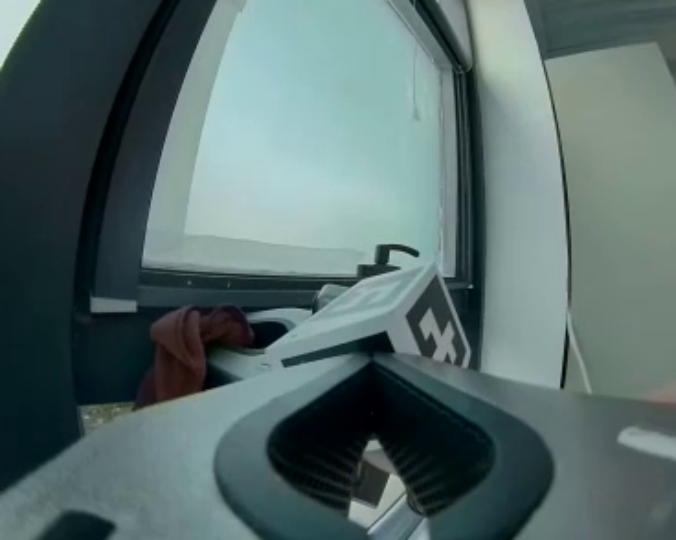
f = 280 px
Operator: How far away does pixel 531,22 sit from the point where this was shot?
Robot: approximately 0.726 m
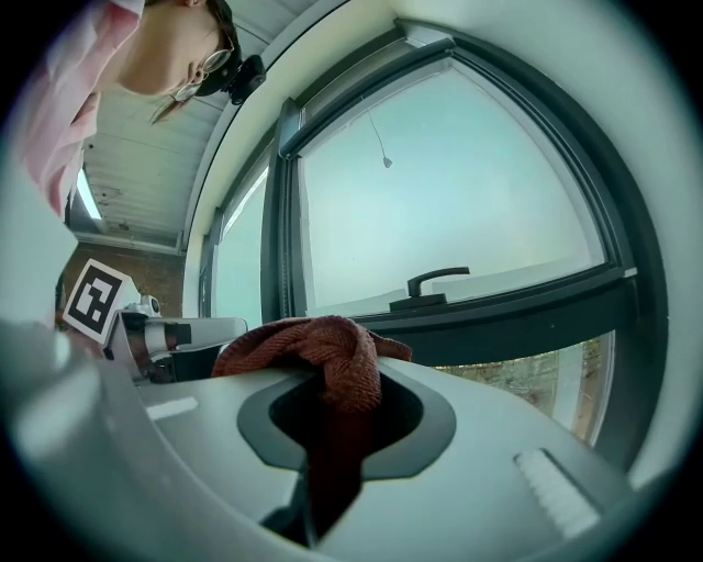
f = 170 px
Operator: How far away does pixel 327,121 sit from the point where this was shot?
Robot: approximately 0.513 m
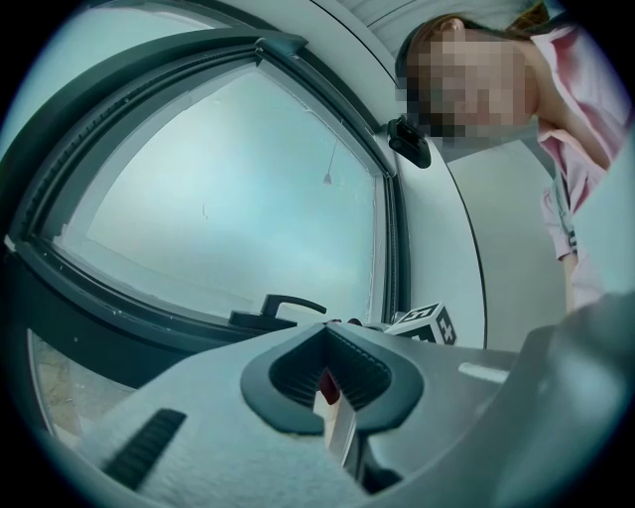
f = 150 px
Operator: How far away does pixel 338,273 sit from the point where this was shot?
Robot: approximately 0.419 m
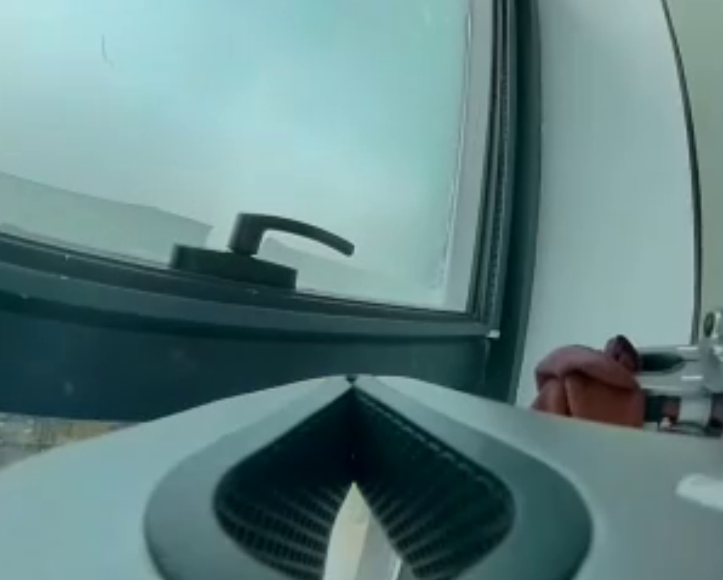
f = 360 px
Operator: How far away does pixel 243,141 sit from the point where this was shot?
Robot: approximately 0.321 m
